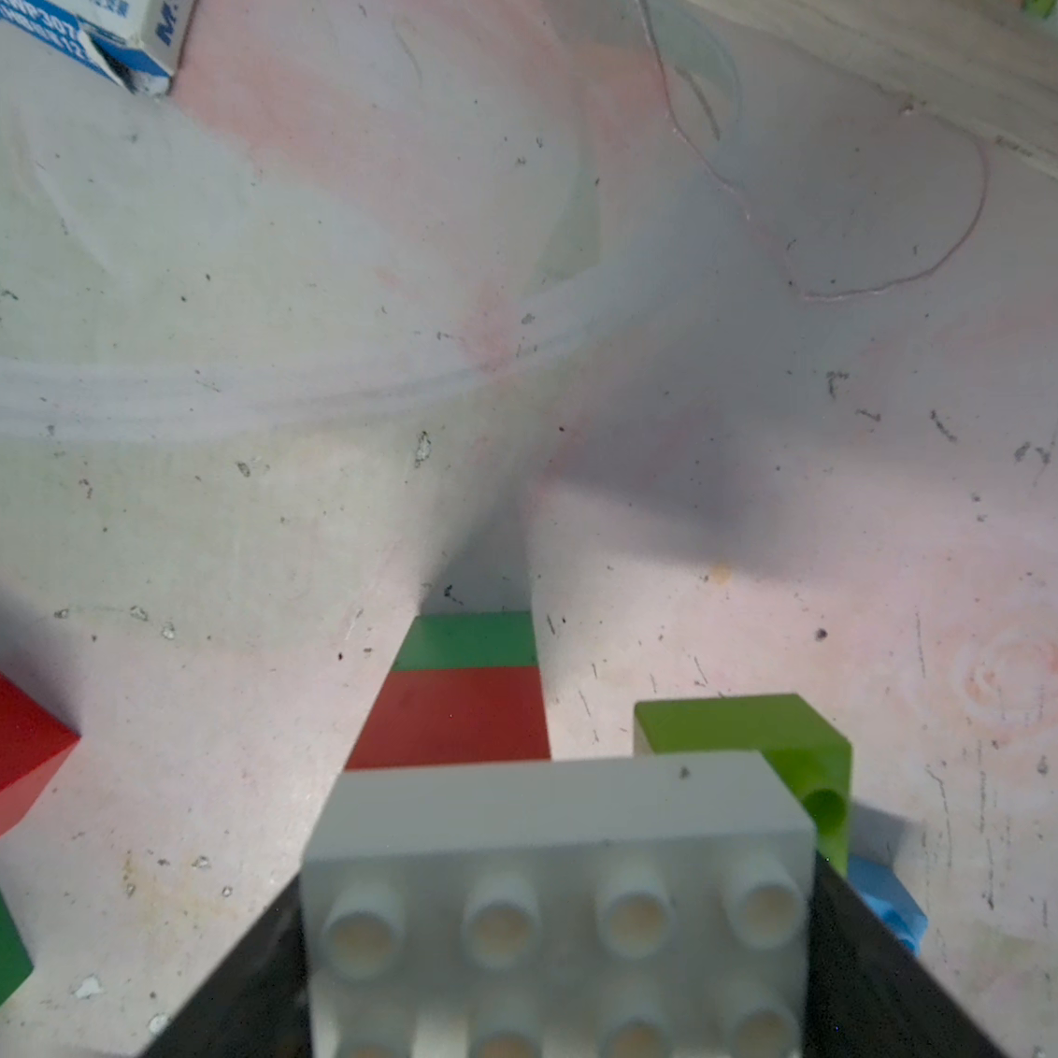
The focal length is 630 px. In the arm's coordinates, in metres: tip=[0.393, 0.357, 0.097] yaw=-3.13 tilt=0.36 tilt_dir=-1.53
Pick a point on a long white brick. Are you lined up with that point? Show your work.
Long white brick: pixel (564, 839)
Going straight down, the gripper lands at: (550, 877)
Error right in the picture ≈ 0.002 m
Error up in the picture ≈ 0.019 m
Picture right, in the arm's axes = (cos(yaw), sin(yaw)) = (cos(-3.13), sin(-3.13)) = (-1.000, -0.012)
Picture up, in the arm's axes = (-sin(yaw), cos(yaw)) = (0.012, -1.000)
Move = error right × picture right + error up × picture up = 0.002 × (-1.000, -0.012) + 0.019 × (0.012, -1.000) = (-0.002, -0.019) m
Goal = tip + move = (0.393, 0.357) + (-0.002, -0.019) = (0.391, 0.338) m
Distance to move = √((-0.002)² + (-0.019)²) = 0.019 m
Lined up (within 0.02 m)? 0.019 < 0.02, so yes
